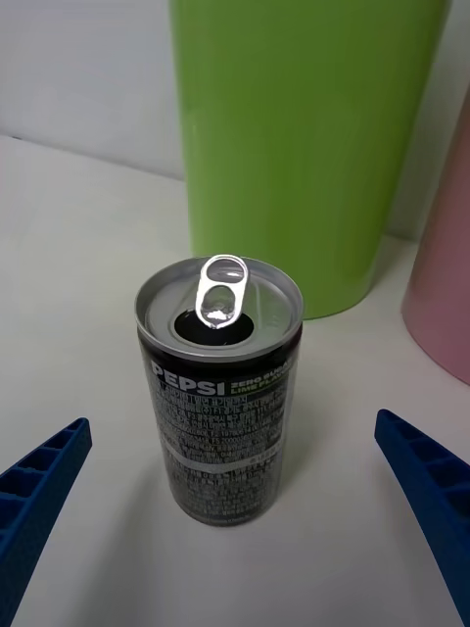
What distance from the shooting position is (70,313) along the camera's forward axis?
278 millimetres

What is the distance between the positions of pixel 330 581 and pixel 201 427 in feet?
0.288

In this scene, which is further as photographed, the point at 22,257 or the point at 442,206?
the point at 22,257

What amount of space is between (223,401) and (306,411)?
0.113m

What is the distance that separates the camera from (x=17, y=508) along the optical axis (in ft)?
0.321

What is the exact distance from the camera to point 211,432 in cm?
11.8

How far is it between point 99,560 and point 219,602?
5.0 centimetres

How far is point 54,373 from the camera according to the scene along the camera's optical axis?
0.758 feet

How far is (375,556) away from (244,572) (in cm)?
5.3

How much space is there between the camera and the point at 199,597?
142 millimetres

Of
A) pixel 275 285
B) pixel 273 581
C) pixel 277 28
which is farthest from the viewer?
pixel 277 28

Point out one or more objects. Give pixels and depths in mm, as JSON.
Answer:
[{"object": "can", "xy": [220, 401], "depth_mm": 108}]

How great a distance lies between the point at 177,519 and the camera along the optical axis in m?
0.165

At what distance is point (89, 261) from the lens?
1.096ft

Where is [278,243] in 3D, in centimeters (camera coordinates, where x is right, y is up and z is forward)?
(2.9, 4.5, 23.6)

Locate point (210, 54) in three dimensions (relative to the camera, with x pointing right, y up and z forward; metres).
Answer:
(-0.010, 0.127, 0.185)

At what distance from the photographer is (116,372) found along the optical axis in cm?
23.2

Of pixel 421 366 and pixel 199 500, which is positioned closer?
pixel 199 500
